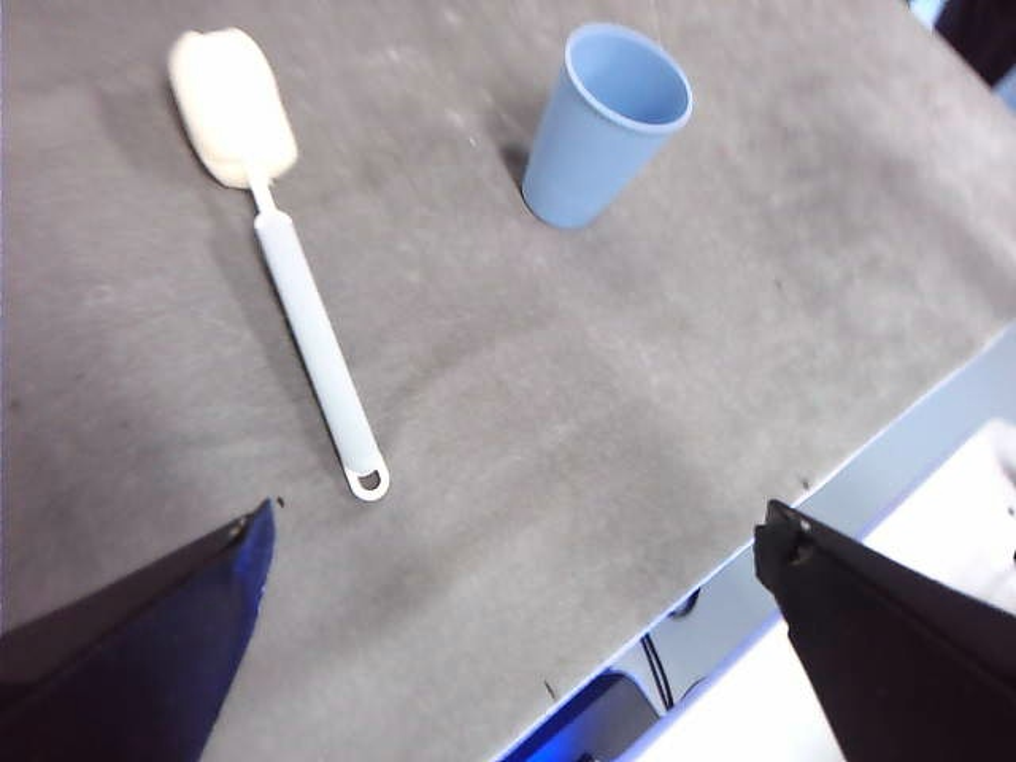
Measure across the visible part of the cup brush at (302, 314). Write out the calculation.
True span ≈ 26.8 cm
Opposite edges: (206, 34), (366, 499)
Apparent span = √((366 - 206)² + (499 - 34)²) = 492 px
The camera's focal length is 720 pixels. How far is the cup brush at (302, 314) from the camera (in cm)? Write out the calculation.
Depth = focal length × true span / apparent span = 720 × 26.8 / 492 = 39.2 cm
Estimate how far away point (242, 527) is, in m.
0.12
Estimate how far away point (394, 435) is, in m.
0.38
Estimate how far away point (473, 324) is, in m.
0.43
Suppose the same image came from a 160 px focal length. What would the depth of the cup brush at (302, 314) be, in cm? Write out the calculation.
Depth = focal length × true span / apparent span = 160 × 26.8 / 492 = 8.7 cm
